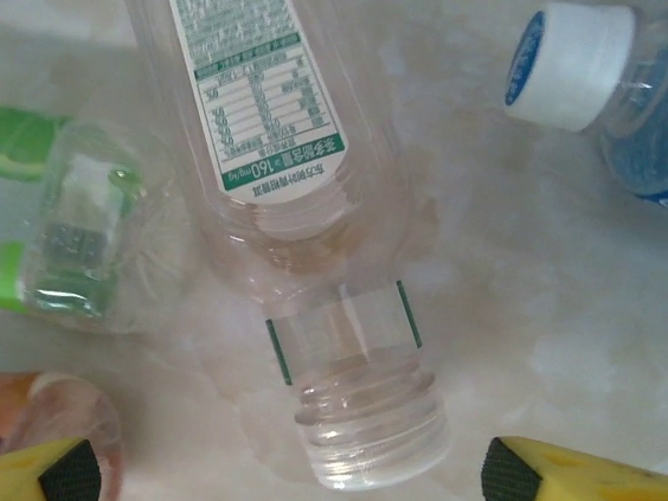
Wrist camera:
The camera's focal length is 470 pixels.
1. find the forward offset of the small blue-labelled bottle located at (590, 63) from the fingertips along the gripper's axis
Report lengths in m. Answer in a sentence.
Depth-wise, along the approach, the small blue-labelled bottle located at (590, 63) lies in front of the fingers by 0.058 m.
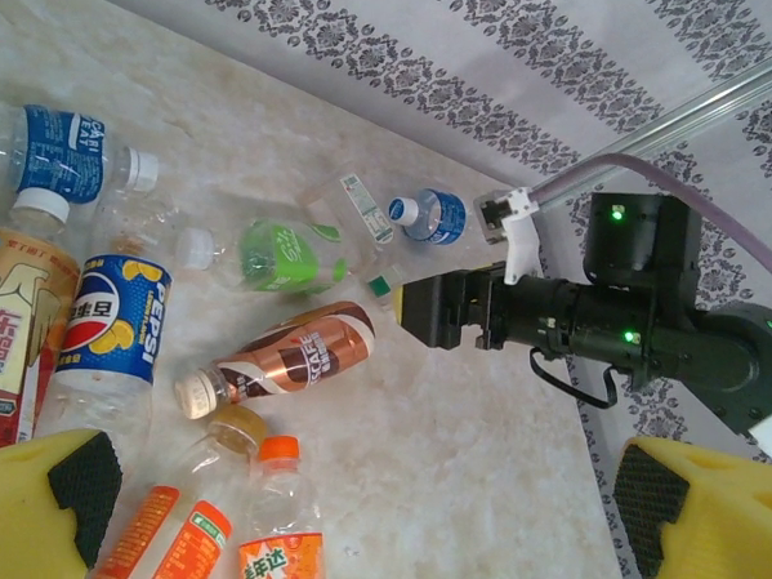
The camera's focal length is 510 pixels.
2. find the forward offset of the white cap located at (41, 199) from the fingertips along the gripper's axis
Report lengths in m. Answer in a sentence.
Depth-wise, along the approach, the white cap located at (41, 199) lies in front of the fingers by 0.239 m.
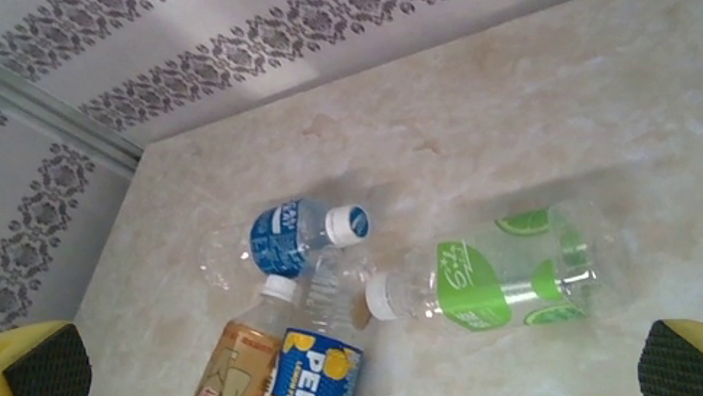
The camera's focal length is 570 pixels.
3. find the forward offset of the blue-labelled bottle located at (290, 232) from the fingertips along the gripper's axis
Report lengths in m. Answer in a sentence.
Depth-wise, along the approach, the blue-labelled bottle located at (290, 232) lies in front of the fingers by 0.301 m.
